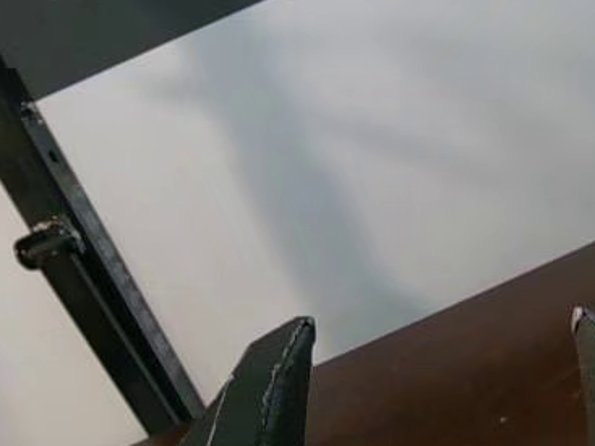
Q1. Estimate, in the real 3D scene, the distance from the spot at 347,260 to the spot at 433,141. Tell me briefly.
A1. Around 18.4 cm.

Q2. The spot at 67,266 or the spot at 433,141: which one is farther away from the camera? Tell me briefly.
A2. The spot at 433,141, it's more distant.

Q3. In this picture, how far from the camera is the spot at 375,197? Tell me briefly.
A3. About 82.4 cm.

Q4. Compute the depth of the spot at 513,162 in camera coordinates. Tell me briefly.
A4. That's 81.6 cm.

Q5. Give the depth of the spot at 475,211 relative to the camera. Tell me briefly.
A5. About 82.9 cm.

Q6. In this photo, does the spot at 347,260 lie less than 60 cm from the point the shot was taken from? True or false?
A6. false

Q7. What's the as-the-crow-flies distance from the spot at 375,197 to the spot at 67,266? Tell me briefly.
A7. Looks like 36.2 cm.

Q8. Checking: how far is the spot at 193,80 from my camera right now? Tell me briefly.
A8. Maybe 78.9 cm.

